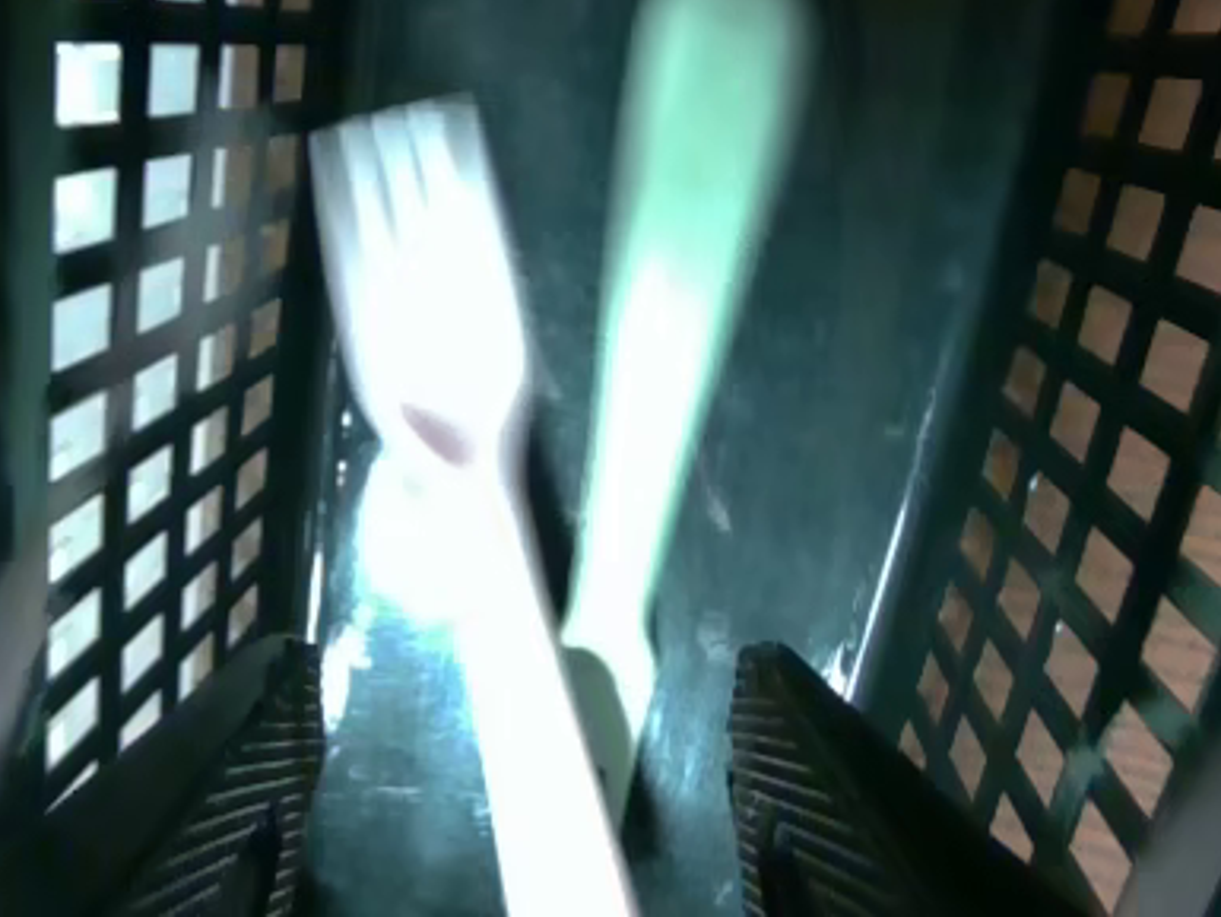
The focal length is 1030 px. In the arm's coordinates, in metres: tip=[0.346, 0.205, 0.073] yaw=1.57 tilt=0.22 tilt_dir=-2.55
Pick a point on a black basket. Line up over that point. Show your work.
Black basket: at (1117, 468)
Where the gripper would land: (582, 439)
Gap right in the picture ≈ 0.064 m
Gap up in the picture ≈ 0.015 m (measured parallel to the ground, though from here the point appears below the landing spot)
Picture right, in the arm's axes = (cos(yaw), sin(yaw)) = (cos(1.57), sin(1.57)) = (0.001, 1.000)
Picture up, in the arm's axes = (-sin(yaw), cos(yaw)) = (-1.000, 0.001)
Move = gap right × picture right + gap up × picture up = 0.064 × (0.001, 1.000) + 0.015 × (-1.000, 0.001) = (-0.015, 0.064) m
Goal = tip + move = (0.346, 0.205) + (-0.015, 0.064) = (0.331, 0.269) m
Length of the move = √((-0.015)² + 0.064²) = 0.066 m
Lined up before the move (within 0.02 m)? 0.066 ≥ 0.02, so no
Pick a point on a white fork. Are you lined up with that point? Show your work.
White fork: at (420, 280)
Where the gripper would land: (582, 439)
Gap right in the picture ≈ -0.025 m
Gap up in the picture ≈ 0.028 m
Picture right, in the arm's axes = (cos(yaw), sin(yaw)) = (cos(1.57), sin(1.57)) = (0.001, 1.000)
Picture up, in the arm's axes = (-sin(yaw), cos(yaw)) = (-1.000, 0.001)
Move = gap right × picture right + gap up × picture up = -0.025 × (0.001, 1.000) + 0.028 × (-1.000, 0.001) = (-0.028, -0.025) m
Goal = tip + move = (0.346, 0.205) + (-0.028, -0.025) = (0.318, 0.180) m
Length of the move = √((-0.028)² + (-0.025)²) = 0.038 m
Lined up (within 0.02 m)? 0.038 ≥ 0.02, so no
